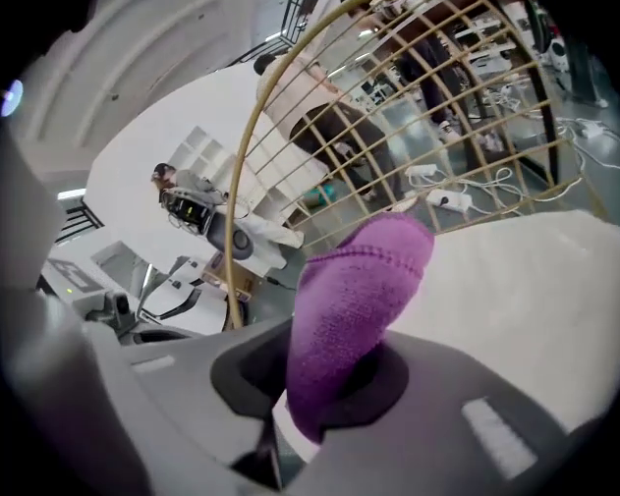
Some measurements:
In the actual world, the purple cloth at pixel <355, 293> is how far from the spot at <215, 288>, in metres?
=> Around 2.157 metres.
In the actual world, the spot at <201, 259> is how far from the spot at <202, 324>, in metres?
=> Around 1.131 metres.
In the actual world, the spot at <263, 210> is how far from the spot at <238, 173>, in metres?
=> Around 1.945 metres.
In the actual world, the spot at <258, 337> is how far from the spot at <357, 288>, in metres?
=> Around 0.054 metres.
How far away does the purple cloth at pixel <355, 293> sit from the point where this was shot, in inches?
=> Depth: 2.2 inches.
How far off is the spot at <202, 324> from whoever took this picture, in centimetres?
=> Close to 115.8 centimetres.
